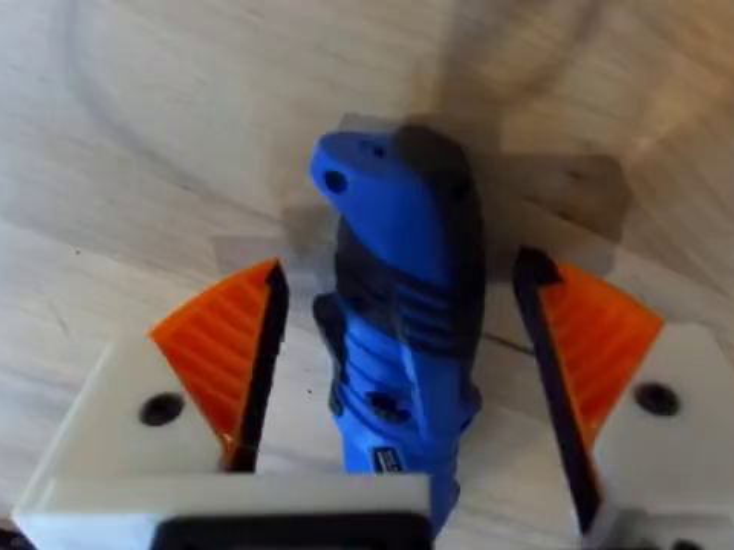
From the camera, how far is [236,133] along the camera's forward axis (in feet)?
0.612

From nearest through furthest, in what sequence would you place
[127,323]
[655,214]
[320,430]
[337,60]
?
[337,60]
[655,214]
[127,323]
[320,430]

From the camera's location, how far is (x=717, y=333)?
21.9cm

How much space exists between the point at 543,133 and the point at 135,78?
13.1 cm

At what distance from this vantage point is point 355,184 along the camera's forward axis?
0.181 metres

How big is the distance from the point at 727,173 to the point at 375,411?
14.7cm

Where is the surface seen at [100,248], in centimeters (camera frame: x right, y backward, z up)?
(-10.1, -21.7, 1.0)

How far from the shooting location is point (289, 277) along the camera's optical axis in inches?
8.56

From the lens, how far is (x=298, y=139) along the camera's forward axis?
0.186 metres

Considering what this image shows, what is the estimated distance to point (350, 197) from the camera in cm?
18.4

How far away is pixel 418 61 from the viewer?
16.9 cm

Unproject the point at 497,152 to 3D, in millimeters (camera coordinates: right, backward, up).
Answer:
(43, -183, 41)

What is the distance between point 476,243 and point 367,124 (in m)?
0.055

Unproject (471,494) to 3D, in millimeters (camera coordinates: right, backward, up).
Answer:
(54, -287, -113)

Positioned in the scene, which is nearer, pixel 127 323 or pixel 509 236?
pixel 509 236

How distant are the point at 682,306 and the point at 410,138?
127mm

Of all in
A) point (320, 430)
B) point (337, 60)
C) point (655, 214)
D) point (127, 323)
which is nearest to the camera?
point (337, 60)

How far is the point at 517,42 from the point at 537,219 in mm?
61

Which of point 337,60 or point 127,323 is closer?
point 337,60

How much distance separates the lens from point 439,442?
21.7 cm

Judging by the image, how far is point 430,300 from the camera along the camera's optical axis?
0.185 metres

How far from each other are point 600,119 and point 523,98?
0.026 meters
